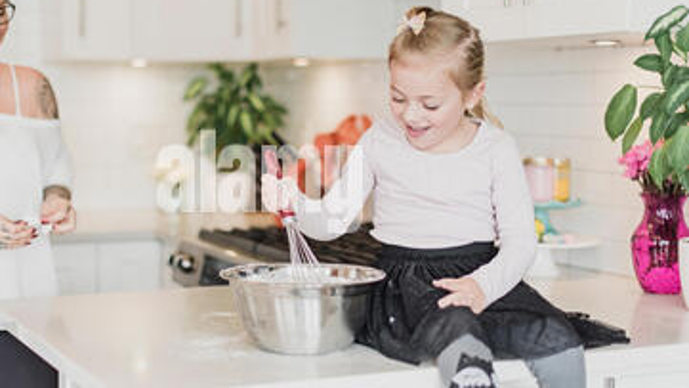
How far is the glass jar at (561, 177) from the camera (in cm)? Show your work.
Opposite edges: (562, 158), (562, 202)
True span: about 10.8 cm
Span in pixels = 202 - 158 = 44 px
Focal length: about 1100 px
Distance = focal length * true span / span in pixels = 1100 * 10.8 / 44 = 270.0 cm
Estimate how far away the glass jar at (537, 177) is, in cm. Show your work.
Opposite edges: (537, 156), (544, 203)
True span: about 11.4 cm
Span in pixels = sqrt((544 - 537)^2 + (203 - 156)^2) = 48 px
Distance = focal length * true span / span in pixels = 1100 * 11.4 / 48 = 261.2 cm
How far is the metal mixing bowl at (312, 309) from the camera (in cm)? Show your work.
Opposite edges: (220, 275), (384, 275)
True span: about 23.8 cm
Span in pixels = 384 - 220 = 164 px
Distance = focal length * true span / span in pixels = 1100 * 23.8 / 164 = 159.6 cm
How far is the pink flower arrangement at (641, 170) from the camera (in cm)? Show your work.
Opposite edges: (646, 139), (680, 193)
True span: about 13.0 cm
Span in pixels = sqrt((680 - 646)^2 + (193 - 139)^2) = 64 px
Distance = focal length * true span / span in pixels = 1100 * 13.0 / 64 = 223.4 cm
